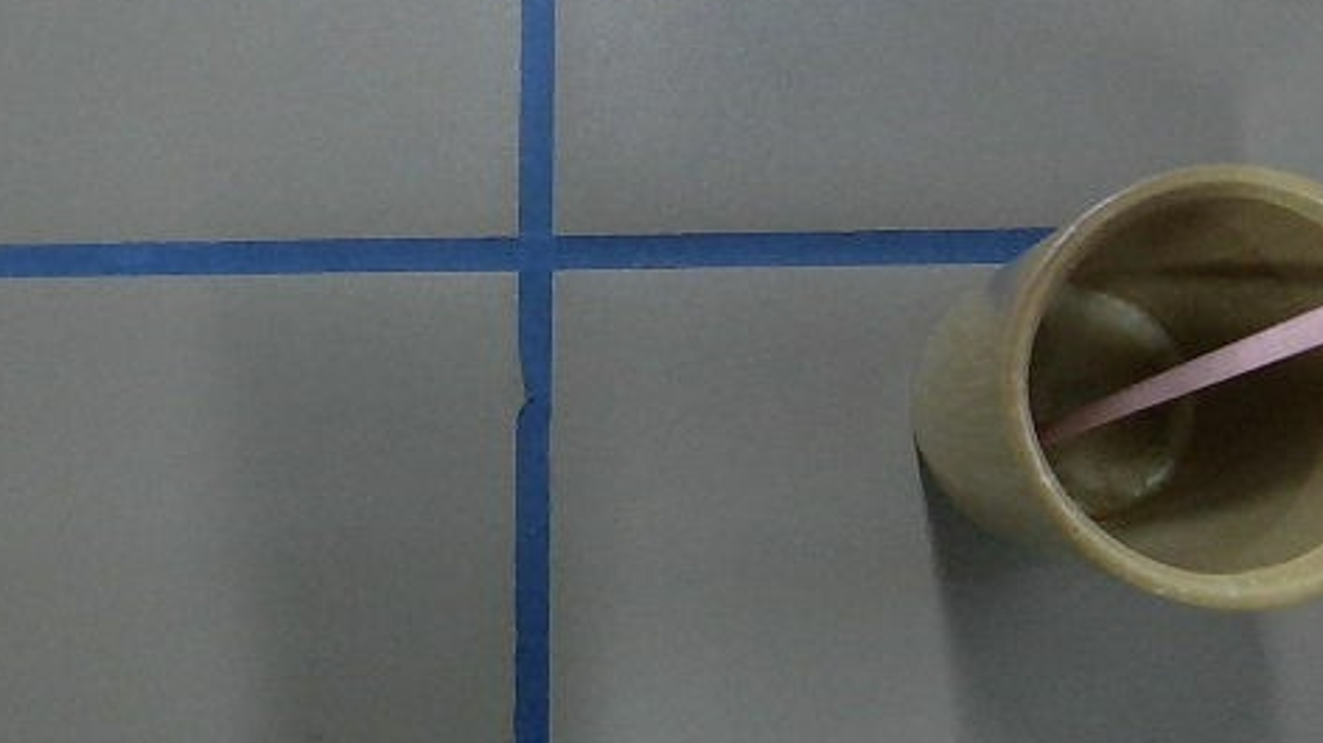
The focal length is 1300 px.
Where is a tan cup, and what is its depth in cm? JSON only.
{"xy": [1254, 492], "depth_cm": 30.0}
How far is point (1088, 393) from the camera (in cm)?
35.8
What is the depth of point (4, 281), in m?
0.389
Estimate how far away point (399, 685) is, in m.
0.371
